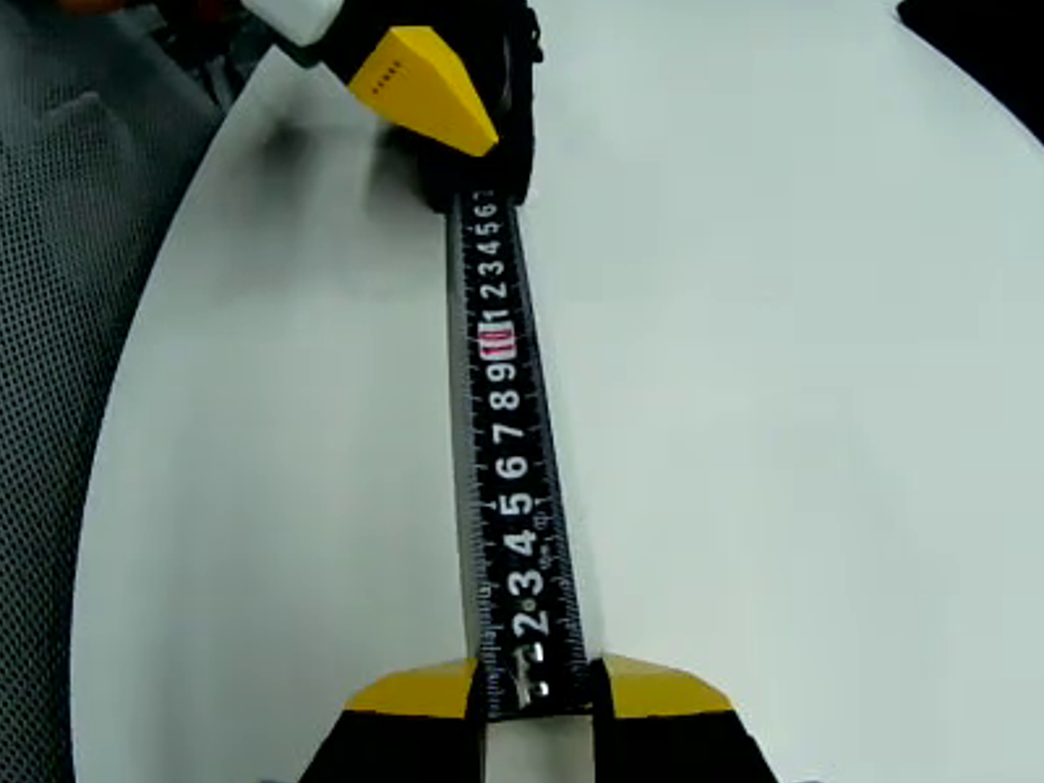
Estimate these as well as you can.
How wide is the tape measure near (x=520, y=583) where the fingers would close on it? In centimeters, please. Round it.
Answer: roughly 2 cm
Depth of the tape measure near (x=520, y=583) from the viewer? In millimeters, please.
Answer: roughly 123 mm
